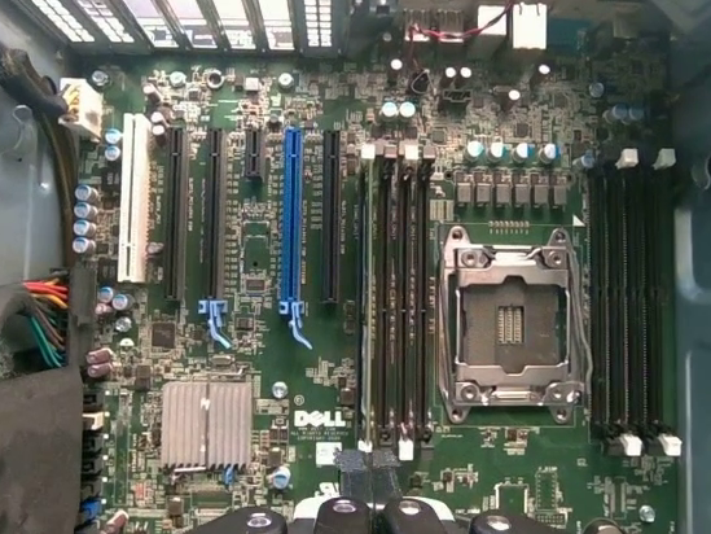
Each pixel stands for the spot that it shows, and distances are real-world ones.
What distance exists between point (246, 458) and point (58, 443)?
0.281 feet

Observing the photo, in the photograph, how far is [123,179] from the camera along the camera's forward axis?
25.4 cm

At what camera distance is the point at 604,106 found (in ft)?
0.932

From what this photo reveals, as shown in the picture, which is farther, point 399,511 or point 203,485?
point 203,485

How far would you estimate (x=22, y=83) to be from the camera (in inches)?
8.18

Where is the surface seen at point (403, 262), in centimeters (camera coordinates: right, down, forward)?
(2.5, -0.2, 27.1)

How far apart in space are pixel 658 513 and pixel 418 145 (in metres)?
0.235

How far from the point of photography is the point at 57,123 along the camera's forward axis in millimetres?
249

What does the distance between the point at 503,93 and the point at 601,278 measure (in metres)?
0.112

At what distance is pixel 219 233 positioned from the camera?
0.856ft

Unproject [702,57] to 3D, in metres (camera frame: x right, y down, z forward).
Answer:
(0.173, -0.105, 0.258)

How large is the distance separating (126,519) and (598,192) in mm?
302

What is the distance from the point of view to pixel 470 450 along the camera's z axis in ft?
0.880

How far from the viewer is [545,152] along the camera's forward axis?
272 millimetres

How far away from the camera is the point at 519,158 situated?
275 mm

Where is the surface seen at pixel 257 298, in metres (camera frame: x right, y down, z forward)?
(-0.052, 0.017, 0.268)

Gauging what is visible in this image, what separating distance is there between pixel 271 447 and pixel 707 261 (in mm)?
243

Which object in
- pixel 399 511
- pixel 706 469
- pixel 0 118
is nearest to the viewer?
pixel 399 511

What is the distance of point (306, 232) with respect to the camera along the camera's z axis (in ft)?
0.890

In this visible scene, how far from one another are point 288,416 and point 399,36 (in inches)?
8.33

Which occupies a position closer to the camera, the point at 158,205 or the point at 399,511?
the point at 399,511

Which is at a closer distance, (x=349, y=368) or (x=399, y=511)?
(x=399, y=511)

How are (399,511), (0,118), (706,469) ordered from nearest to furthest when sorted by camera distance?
(399,511)
(0,118)
(706,469)
